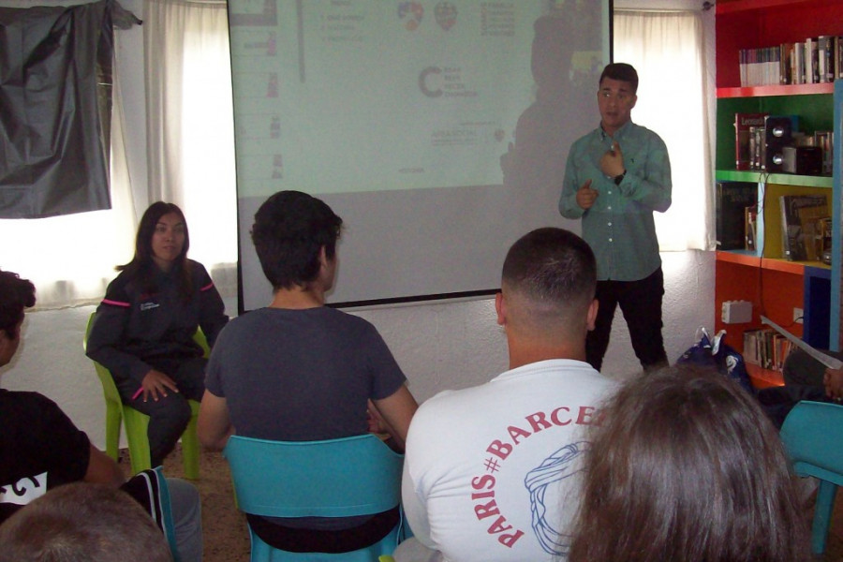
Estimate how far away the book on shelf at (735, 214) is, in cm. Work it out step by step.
Endpoints: (737, 181), (734, 250)
Actual size: about 38.5 cm
Apparent size = sqrt((737 - 734)^2 + (250 - 181)^2) = 69 px
Focal length: about 840 px
Distance = focal length * actual size / apparent size = 840 * 38.5 / 69 = 468.7 cm
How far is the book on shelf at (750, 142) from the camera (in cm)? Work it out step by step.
Endpoints: (750, 112), (750, 170)
Actual size: about 31.2 cm
Apparent size = 170 - 112 = 58 px
Distance = focal length * actual size / apparent size = 840 * 31.2 / 58 = 451.9 cm
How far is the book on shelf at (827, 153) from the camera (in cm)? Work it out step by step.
Endpoints: (823, 130), (825, 176)
Actual size: about 22.2 cm
Apparent size = sqrt((825 - 823)^2 + (176 - 130)^2) = 46 px
Distance = focal length * actual size / apparent size = 840 * 22.2 / 46 = 405.4 cm
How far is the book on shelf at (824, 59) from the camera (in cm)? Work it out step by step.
Endpoints: (825, 36), (825, 82)
Actual size: about 22.0 cm
Apparent size = 82 - 36 = 46 px
Distance = focal length * actual size / apparent size = 840 * 22.0 / 46 = 401.7 cm
